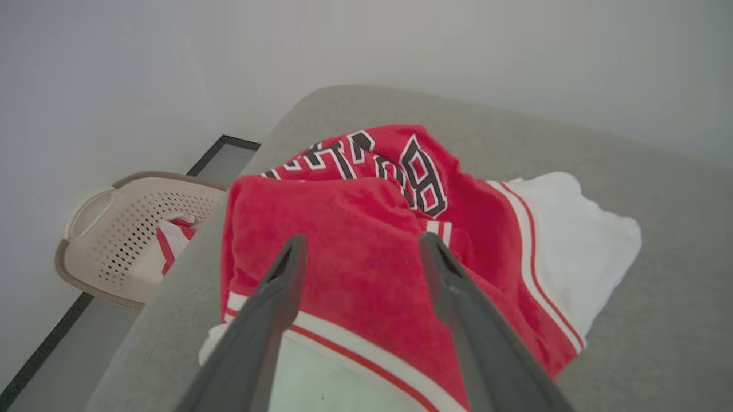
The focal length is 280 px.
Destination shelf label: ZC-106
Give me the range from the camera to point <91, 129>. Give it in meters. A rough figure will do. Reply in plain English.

About 0.46 metres from the camera.

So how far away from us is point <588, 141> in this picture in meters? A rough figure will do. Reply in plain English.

It's roughly 0.34 metres from the lens.

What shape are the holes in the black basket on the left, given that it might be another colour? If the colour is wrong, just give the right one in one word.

Beige

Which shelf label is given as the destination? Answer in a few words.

Shelf ZC-106

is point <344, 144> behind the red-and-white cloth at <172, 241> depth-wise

no

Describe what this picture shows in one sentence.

Two dark gripper fingers are over a crumpled red and white garment with lettering on a grey surface, with a pale basket holding another piece of cloth off to the left.

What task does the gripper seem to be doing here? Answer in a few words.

Handling or folding laundry

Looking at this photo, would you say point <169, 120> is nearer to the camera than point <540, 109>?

no

